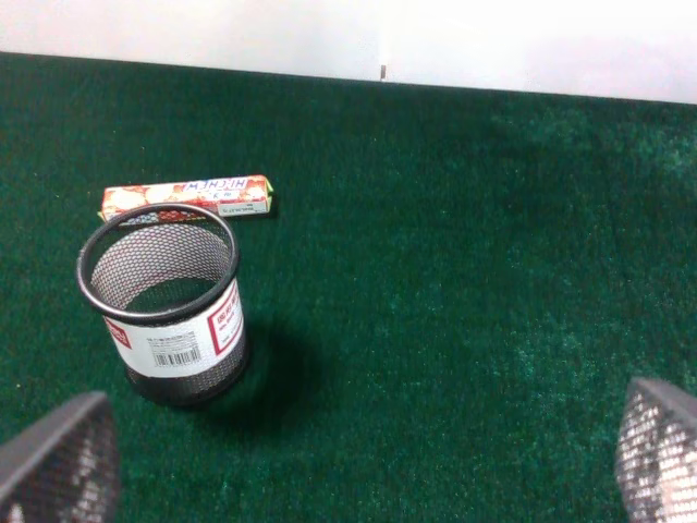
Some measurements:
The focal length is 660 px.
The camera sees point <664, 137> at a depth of 61.3 cm.
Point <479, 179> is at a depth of 57.1 cm.
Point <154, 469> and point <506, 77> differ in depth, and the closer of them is point <154, 469>.
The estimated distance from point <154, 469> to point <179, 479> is 1.7 cm.
